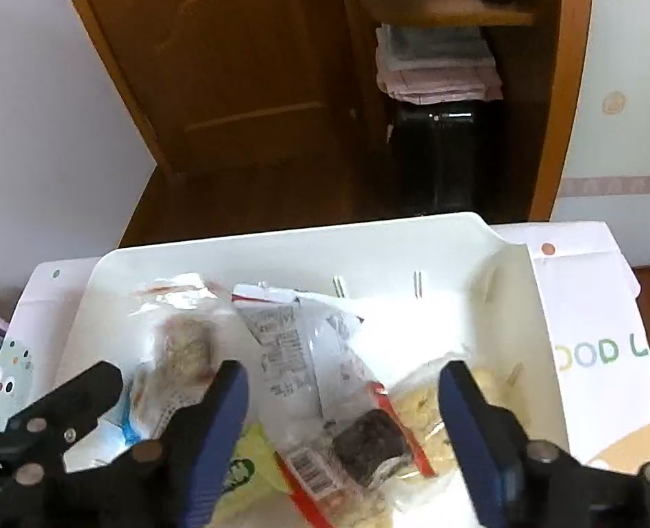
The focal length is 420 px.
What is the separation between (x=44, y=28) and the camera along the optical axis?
90.3cm

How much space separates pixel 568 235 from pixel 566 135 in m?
0.435

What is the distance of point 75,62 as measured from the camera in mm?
1064

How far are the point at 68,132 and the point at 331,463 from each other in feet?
4.206

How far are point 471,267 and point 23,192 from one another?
3.717 feet

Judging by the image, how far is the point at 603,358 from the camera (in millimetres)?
256

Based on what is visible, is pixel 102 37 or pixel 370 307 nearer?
pixel 370 307

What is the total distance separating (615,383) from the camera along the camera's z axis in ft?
0.793

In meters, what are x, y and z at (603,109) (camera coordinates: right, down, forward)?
(0.498, -0.279, 0.595)

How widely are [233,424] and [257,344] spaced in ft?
0.518

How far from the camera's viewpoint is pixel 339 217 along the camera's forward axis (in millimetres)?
1312

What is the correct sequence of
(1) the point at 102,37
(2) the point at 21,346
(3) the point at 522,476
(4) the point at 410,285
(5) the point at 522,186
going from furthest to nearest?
(1) the point at 102,37 → (5) the point at 522,186 → (2) the point at 21,346 → (4) the point at 410,285 → (3) the point at 522,476

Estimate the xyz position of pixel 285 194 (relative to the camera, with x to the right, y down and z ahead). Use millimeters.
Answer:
(-135, -237, 1423)

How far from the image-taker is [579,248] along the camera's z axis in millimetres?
316

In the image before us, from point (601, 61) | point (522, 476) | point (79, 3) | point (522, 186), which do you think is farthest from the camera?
point (79, 3)

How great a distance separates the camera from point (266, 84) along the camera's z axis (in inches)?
51.38

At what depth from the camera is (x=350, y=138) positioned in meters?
1.460

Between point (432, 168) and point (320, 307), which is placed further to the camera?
point (432, 168)

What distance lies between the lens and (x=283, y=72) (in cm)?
126.4

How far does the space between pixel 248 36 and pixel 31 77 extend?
2.243ft

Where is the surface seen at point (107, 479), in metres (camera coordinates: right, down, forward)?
(-0.044, 0.043, 0.067)

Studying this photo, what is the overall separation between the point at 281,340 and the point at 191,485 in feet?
0.609

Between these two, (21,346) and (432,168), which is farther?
(432,168)
